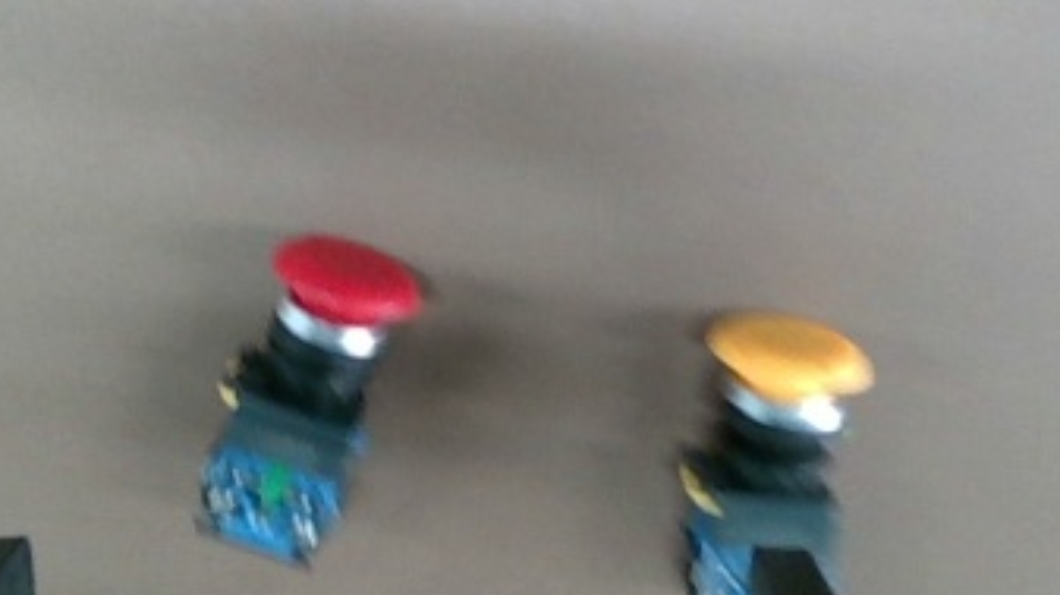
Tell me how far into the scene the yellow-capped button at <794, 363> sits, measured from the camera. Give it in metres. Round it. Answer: It's 0.31 m away.
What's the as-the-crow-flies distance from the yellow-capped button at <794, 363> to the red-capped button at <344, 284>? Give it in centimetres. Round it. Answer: Somewhere around 12 cm.
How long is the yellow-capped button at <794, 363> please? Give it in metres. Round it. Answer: Roughly 0.04 m.
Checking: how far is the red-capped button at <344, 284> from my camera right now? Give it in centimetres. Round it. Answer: The depth is 31 cm.
